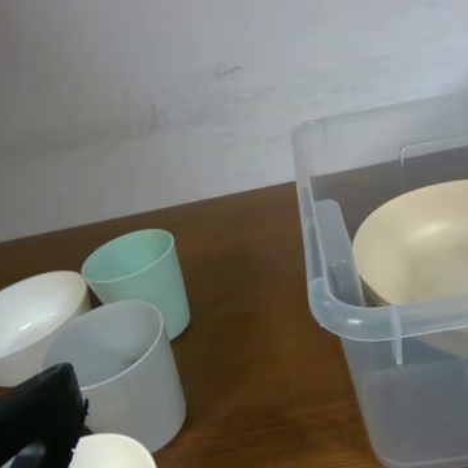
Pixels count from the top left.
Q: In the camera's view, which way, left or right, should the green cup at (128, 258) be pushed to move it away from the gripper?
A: left
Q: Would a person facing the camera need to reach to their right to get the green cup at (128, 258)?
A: yes
